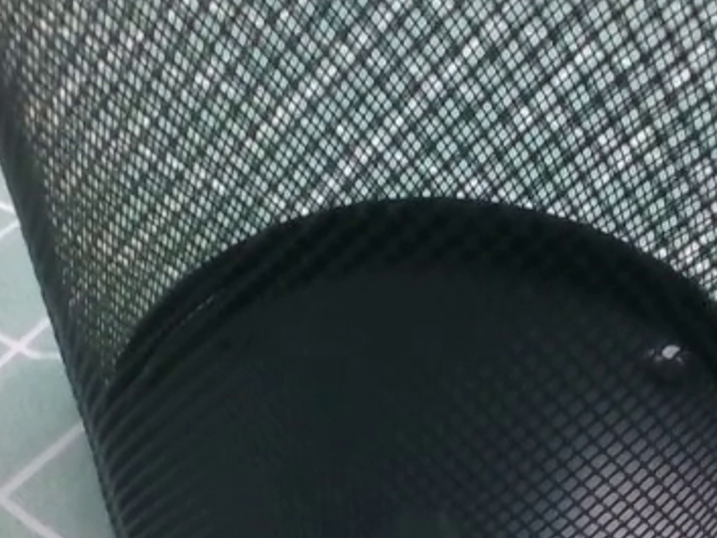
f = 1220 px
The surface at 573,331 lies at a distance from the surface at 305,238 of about 5 centimetres.
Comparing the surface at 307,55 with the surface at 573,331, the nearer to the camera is the surface at 307,55.
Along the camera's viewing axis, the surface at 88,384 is 24 centimetres out.
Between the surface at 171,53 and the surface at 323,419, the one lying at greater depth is the surface at 323,419.
